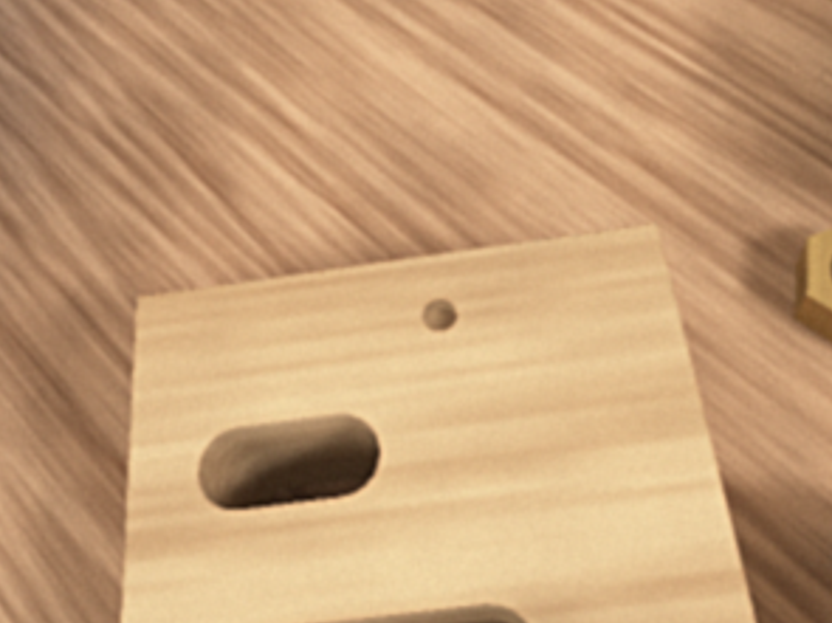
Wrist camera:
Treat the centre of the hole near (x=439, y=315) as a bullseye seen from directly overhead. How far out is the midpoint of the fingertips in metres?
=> 0.07
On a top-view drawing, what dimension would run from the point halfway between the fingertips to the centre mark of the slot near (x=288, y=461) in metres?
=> 0.05
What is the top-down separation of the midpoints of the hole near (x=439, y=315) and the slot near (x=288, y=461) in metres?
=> 0.04
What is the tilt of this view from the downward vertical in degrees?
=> 26
